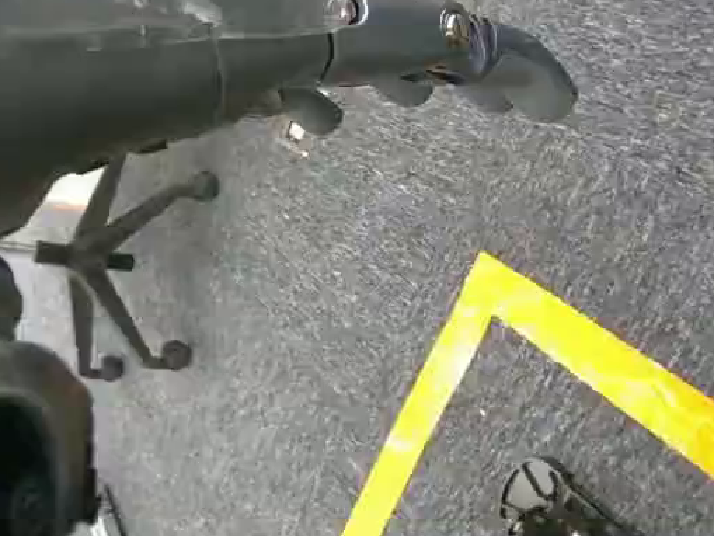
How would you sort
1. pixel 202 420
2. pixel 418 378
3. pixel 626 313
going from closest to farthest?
1. pixel 626 313
2. pixel 418 378
3. pixel 202 420

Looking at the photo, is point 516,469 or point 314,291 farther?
point 314,291

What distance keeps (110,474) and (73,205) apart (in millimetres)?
705

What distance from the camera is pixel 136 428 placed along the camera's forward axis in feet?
4.400

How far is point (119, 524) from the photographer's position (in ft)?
4.500

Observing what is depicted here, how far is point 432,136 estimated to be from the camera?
765 mm

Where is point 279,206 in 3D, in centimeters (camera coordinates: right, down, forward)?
(-12.4, -10.0, 101.3)

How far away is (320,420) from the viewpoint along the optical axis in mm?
883

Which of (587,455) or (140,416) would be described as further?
(140,416)

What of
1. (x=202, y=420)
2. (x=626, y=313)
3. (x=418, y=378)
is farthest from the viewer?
(x=202, y=420)

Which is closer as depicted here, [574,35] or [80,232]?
[574,35]

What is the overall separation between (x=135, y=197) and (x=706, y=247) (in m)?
1.290

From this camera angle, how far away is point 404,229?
78.7 centimetres

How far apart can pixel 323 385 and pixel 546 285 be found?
1.307 feet

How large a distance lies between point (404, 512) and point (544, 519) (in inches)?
9.57

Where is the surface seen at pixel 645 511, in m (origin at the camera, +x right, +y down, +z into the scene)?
(0.258, 0.218, 0.507)

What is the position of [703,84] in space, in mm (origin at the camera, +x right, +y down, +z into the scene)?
(311, -165, 507)

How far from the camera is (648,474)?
50.8 cm

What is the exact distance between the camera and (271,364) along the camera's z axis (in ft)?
3.253

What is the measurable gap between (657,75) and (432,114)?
0.293 metres

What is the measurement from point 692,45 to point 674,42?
0.019 meters

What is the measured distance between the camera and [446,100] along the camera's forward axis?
75.5 cm

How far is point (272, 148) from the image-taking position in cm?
104.8
